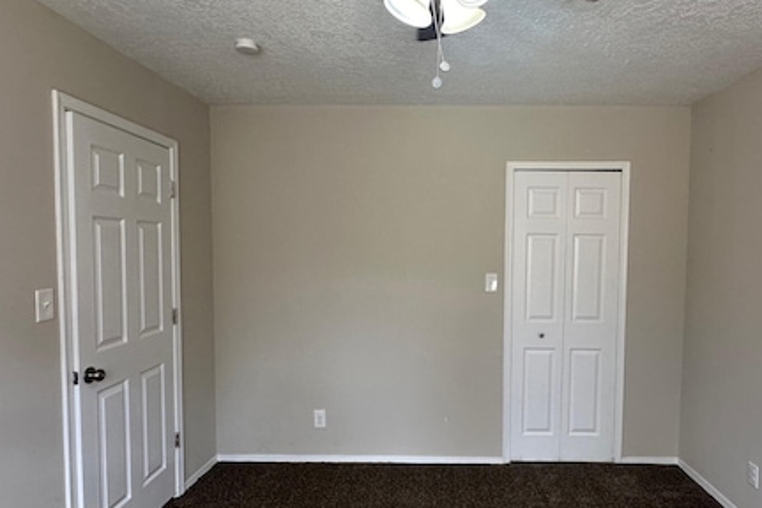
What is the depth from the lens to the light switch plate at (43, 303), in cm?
182.7
